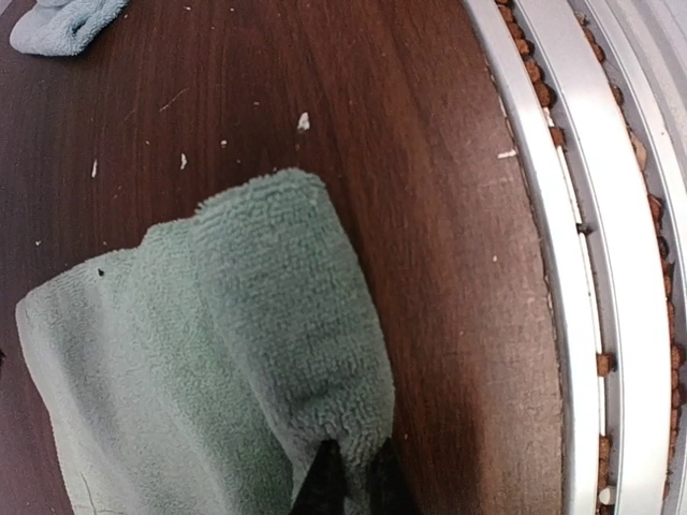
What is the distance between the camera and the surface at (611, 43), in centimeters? 9.2
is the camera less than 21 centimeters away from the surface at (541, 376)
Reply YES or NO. YES
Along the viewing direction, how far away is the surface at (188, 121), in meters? 0.131
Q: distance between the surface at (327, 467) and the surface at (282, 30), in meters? 0.153
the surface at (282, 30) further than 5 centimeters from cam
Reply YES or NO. YES
